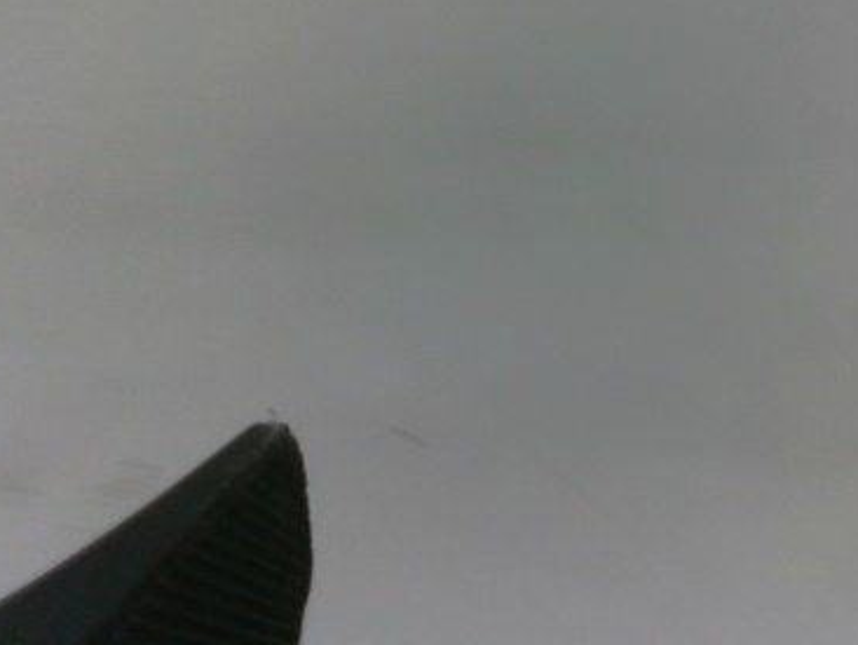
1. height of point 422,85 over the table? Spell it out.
Zero centimetres
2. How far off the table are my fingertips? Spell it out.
Twenty-two centimetres
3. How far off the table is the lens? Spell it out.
Thirty-three centimetres
